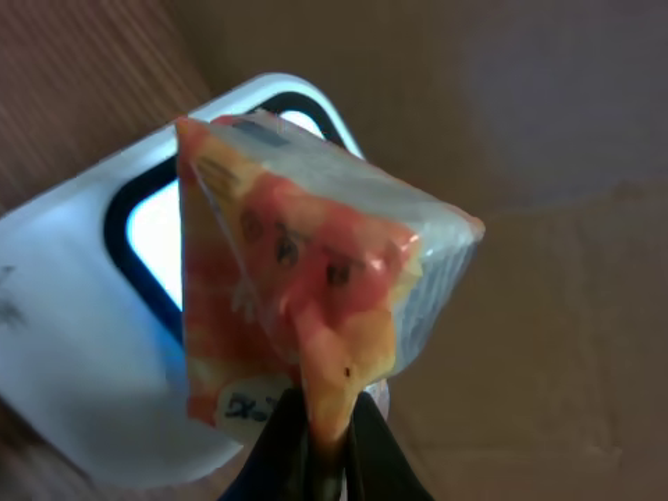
<question>Distance of the point at (24,283) from the lens?
Options: 20.2 cm | 10.9 cm</question>
<answer>10.9 cm</answer>
<question>Distance of the white plastic scanner @ (52,334) from the lens?
Options: 11.5 cm | 5.3 cm</question>
<answer>11.5 cm</answer>
<question>Distance of the point at (123,409) from the lens?
Options: 52.7 cm | 12.3 cm | 5.9 cm | 25.4 cm</question>
<answer>12.3 cm</answer>
<question>Distance of the point at (658,454) from the lens?
Options: 11.3 cm | 5.6 cm | 22.6 cm</question>
<answer>22.6 cm</answer>
